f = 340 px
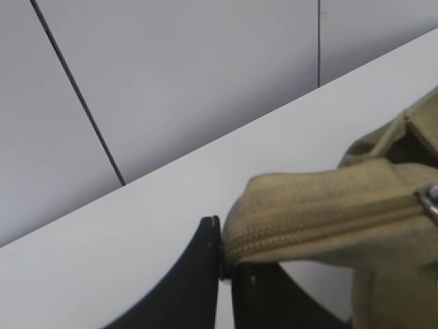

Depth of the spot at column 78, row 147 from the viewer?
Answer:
16.1 inches.
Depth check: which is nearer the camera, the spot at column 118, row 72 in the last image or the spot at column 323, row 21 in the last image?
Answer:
The spot at column 118, row 72 in the last image.
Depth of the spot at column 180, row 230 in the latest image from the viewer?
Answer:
14.3 inches.
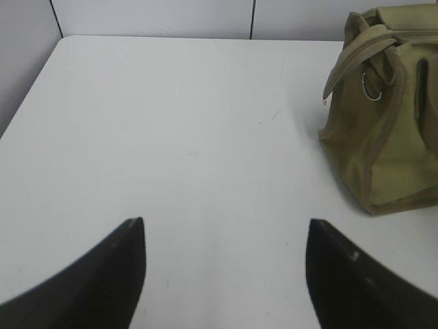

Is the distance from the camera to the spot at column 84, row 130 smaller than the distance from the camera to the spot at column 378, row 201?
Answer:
Nope.
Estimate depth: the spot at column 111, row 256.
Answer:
3.5 inches.
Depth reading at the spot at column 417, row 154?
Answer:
14.4 inches.
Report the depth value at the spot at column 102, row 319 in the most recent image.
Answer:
3.2 inches.
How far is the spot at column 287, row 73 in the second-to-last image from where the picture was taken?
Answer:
21.8 inches.
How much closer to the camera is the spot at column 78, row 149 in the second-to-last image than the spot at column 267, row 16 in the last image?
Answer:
11.5 inches.
